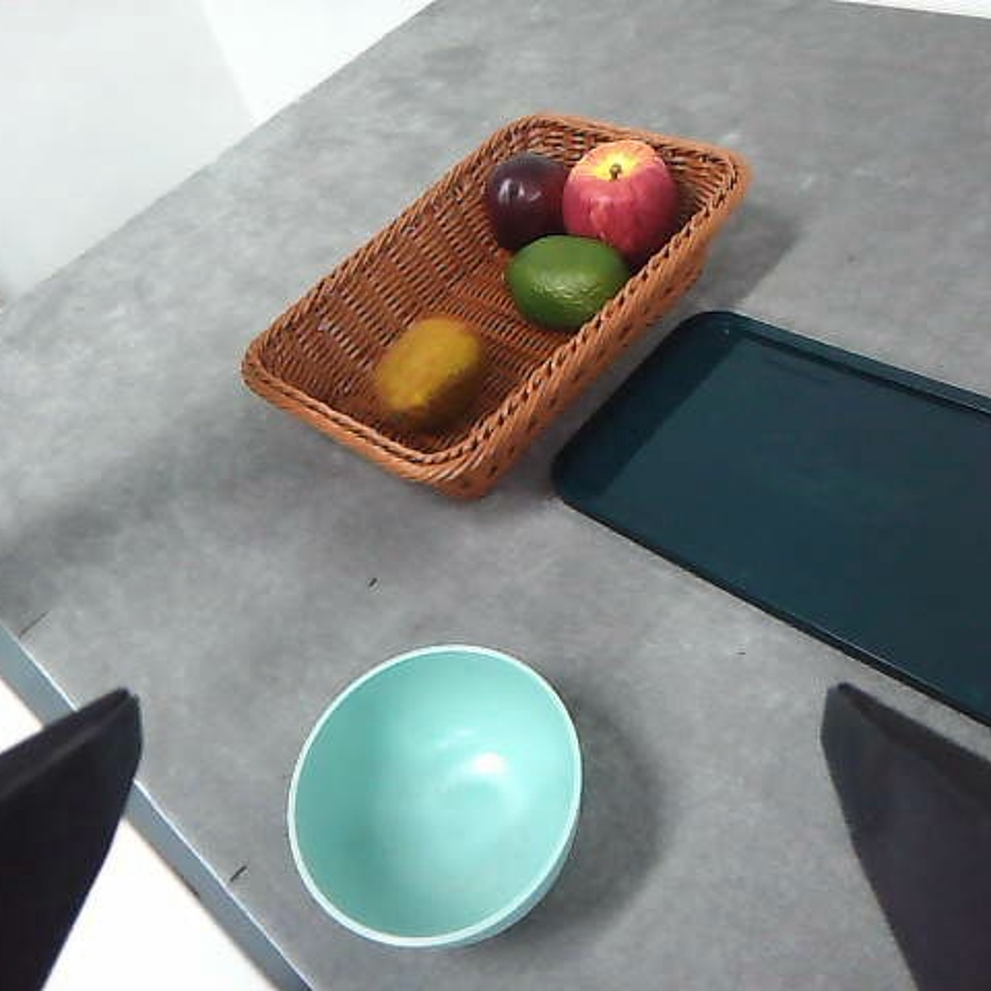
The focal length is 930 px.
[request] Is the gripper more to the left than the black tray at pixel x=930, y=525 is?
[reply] Yes
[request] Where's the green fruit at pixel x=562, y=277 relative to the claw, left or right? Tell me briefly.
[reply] Going by the photo, right.
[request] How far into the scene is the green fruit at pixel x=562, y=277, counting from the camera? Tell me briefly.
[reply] I'd estimate 0.537m.
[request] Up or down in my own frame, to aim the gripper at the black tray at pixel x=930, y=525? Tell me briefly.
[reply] You'd move down.
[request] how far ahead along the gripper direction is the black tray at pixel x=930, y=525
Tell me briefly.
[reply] Something like 0.300m.
